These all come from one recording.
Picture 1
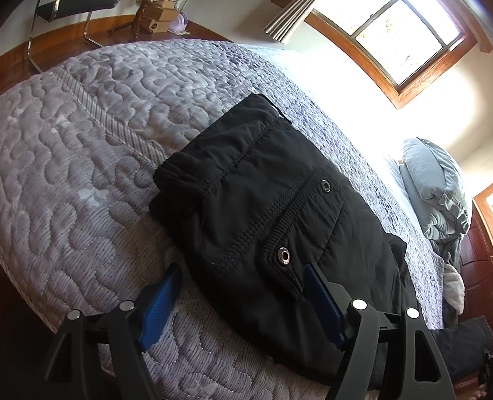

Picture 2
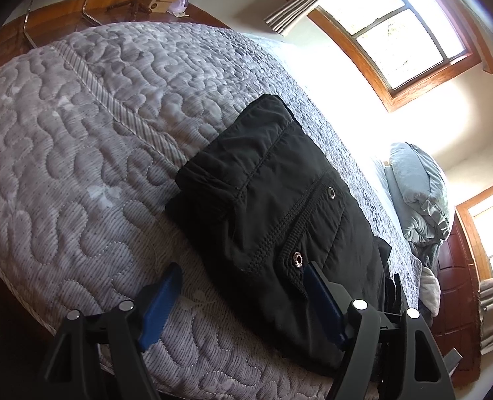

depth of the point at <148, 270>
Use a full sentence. The camera sees the point at <148, 270> at a depth of 101 millimeters.
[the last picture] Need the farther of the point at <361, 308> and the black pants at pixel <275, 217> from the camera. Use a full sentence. Looking at the point at <361, 308> and the black pants at pixel <275, 217>, the one further back is the black pants at pixel <275, 217>.
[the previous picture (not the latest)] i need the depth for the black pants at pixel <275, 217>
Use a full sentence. The distance from the camera to the black pants at pixel <275, 217> is 135 millimeters.
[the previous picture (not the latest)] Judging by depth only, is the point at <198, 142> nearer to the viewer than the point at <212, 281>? no
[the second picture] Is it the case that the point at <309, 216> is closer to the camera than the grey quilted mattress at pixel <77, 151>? no
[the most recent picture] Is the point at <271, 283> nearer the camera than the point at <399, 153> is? yes
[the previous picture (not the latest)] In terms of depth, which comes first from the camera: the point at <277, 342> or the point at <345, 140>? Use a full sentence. For the point at <277, 342> versus the point at <345, 140>, closer to the camera is the point at <277, 342>.
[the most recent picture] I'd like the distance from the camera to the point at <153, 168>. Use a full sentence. Measured from the camera, the point at <153, 168> is 130 millimeters away.
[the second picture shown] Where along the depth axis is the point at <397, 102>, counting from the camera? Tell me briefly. The depth of the point at <397, 102> is 1462 millimeters.
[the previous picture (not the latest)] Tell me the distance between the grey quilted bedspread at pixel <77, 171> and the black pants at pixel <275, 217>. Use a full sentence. distance from the grey quilted bedspread at pixel <77, 171> to the black pants at pixel <275, 217> is roughly 147 millimeters
